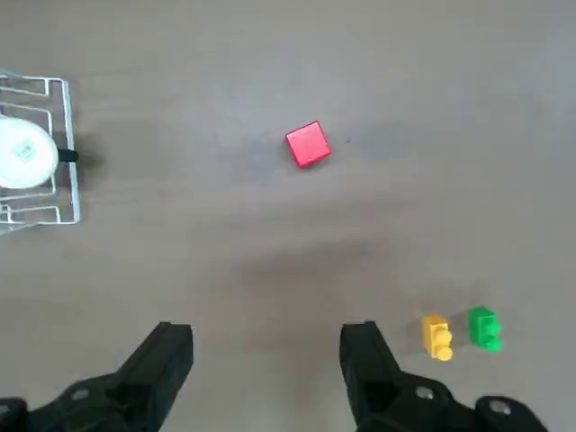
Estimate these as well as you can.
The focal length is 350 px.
distance from camera to the red cube at pixel [308, 144]: 0.463 m.
true distance point [369, 43] to point [538, 20]: 0.277 m.
point [148, 106] distance to camera: 0.552 m.
viewer distance to point [538, 20]: 0.556 m.
point [182, 184] depth: 0.574 m.
camera-to-point [89, 302] distance: 0.601 m.
depth of point [139, 201]: 0.576 m.
depth of point [369, 43]: 0.549 m.
